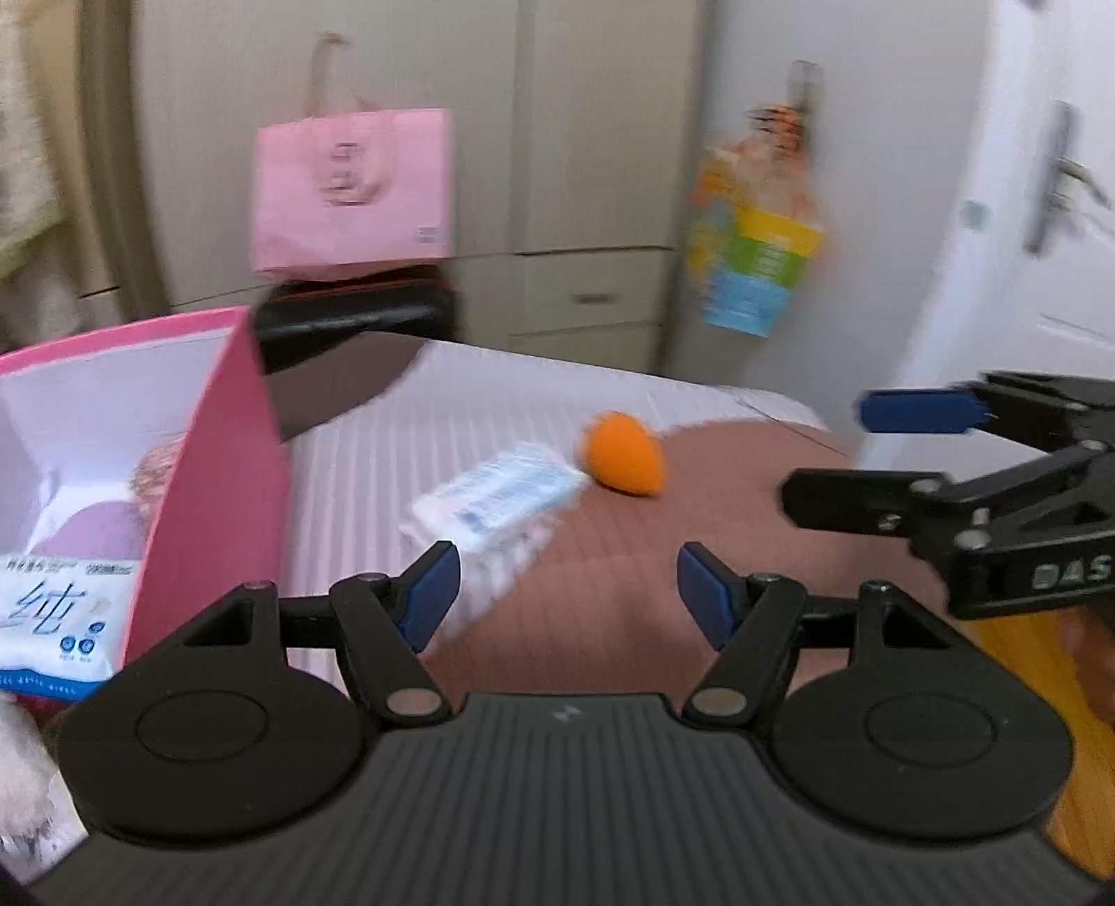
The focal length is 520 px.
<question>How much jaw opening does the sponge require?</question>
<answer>Measured across, the sponge comes to 4.4cm.</answer>
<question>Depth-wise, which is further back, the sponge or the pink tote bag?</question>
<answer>Of the sponge and the pink tote bag, the one farther from the camera is the pink tote bag.</answer>
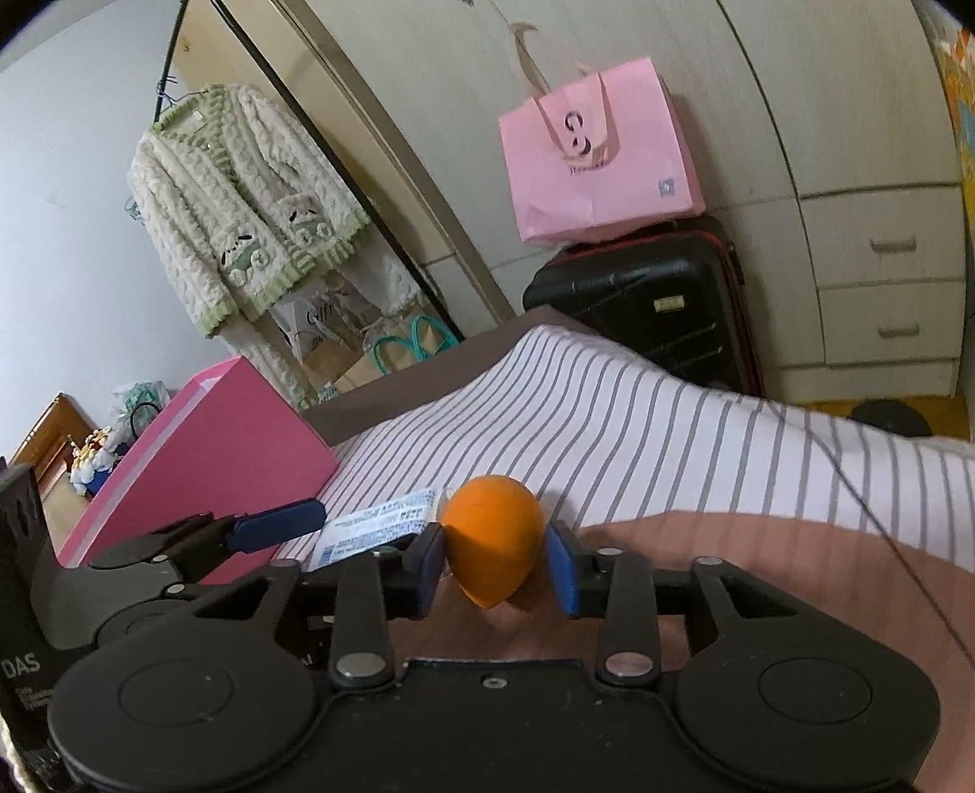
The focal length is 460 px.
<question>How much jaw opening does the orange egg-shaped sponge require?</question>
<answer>Measured across, the orange egg-shaped sponge comes to 3.5cm.</answer>
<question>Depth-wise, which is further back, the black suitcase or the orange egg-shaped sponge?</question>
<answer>Of the black suitcase and the orange egg-shaped sponge, the one farther from the camera is the black suitcase.</answer>
